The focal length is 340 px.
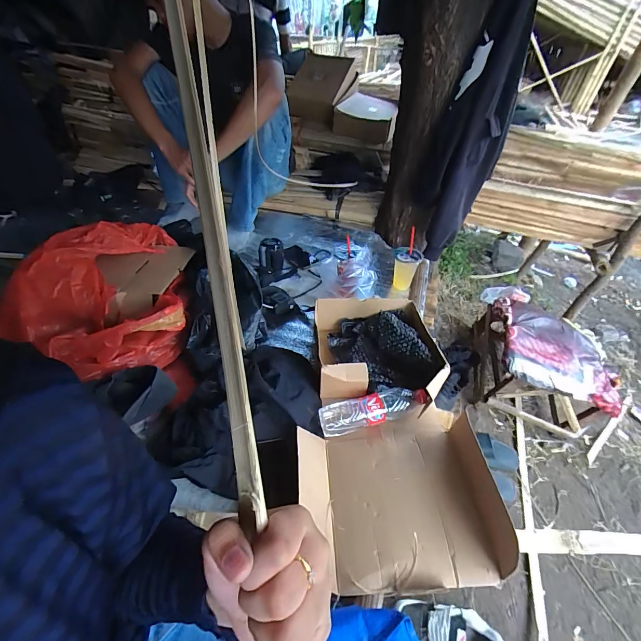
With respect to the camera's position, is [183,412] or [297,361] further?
[297,361]

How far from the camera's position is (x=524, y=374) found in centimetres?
120.4

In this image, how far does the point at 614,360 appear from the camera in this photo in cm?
178.8

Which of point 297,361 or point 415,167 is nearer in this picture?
point 297,361

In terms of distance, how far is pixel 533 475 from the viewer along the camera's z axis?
48.70 inches

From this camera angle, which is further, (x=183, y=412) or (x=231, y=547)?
(x=183, y=412)

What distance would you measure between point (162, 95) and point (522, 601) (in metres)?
1.82

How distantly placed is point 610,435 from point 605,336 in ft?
2.59

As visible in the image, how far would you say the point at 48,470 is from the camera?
20.0 centimetres

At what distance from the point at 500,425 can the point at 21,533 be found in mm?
1511

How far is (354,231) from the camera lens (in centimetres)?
135.2

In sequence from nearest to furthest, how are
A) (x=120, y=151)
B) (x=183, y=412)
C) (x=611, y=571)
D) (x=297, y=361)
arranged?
(x=183, y=412), (x=297, y=361), (x=611, y=571), (x=120, y=151)

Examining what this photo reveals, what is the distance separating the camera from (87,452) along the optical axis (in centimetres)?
21.8

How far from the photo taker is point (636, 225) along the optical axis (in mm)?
1355

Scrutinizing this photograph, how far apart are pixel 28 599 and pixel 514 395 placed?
4.596 ft

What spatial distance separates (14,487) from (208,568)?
0.380 ft

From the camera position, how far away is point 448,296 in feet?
5.67

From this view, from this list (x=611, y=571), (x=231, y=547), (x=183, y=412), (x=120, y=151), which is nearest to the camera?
(x=231, y=547)

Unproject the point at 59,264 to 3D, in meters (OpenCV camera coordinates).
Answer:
(-0.598, -0.129, 0.777)

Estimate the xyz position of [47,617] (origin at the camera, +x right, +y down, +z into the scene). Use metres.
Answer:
(-0.164, 0.179, 0.203)

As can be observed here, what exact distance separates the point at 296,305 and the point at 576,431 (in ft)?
4.09

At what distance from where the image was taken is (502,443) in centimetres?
130.3

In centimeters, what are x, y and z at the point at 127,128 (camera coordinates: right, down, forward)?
(-85.1, -84.8, 149.2)
